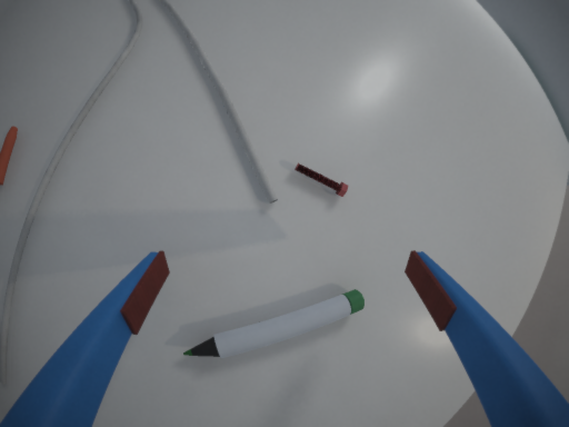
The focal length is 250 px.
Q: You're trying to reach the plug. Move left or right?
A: I'm going with left.
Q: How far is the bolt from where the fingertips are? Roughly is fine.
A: Looks like 58 mm.
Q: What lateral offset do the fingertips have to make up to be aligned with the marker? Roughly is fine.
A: 4 mm to the left or so.
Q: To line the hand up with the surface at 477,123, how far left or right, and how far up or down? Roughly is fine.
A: Move the gripper 233 mm to the right and 66 mm up.
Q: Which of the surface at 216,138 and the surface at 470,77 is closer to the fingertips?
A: It's the surface at 216,138.
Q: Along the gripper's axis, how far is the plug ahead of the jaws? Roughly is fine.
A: About 15 mm along the axis.
